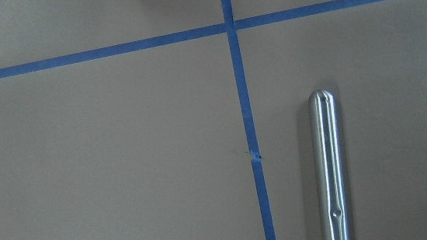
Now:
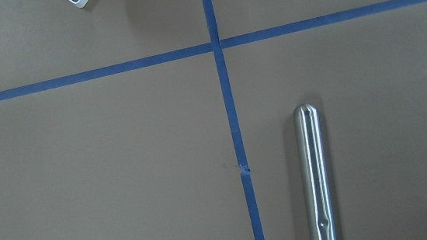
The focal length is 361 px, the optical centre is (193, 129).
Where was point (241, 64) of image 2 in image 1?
[255, 46]
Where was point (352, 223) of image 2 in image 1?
[365, 214]
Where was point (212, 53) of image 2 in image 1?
[225, 34]
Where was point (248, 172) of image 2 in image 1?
[259, 159]
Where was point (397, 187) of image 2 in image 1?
[413, 179]
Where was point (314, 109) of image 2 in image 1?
[330, 96]
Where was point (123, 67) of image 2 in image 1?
[132, 46]
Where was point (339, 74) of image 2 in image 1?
[357, 60]
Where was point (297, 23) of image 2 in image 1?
[316, 5]
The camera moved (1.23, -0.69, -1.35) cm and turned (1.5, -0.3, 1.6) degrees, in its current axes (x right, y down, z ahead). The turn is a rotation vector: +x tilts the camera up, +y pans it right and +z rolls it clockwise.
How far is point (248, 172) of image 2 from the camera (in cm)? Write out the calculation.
In image 1: (259, 159)
Lens distortion: small
Without the rotation = (259, 159) rotated by (-1.5, 0.3, -1.6) degrees = (262, 167)
Shift in x = 262 - 248 = 14 px
Pixels from centre = 262 - 193 = 69 px
Depth = (focal length * move right - pixels from centre * move ahead) / shift = (361 * 1.23 - 69 * (-1.35)) / 14 = (444.03 - (-93.15)) / 14 = 537.18 / 14 = 38.4 cm
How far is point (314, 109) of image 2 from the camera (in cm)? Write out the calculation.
In image 1: (330, 96)
Lens distortion: small
Without the rotation = (330, 96) rotated by (-1.5, 0.3, -1.6) degrees = (331, 102)
Shift in x = 331 - 314 = 17 px
Pixels from centre = 331 - 193 = 138 px
Depth = (focal length * move right - pixels from centre * move ahead) / shift = (361 * 1.23 - 138 * (-1.35)) / 17 = (444.03 - (-186.3)) / 17 = 630.33 / 17 = 37.1 cm
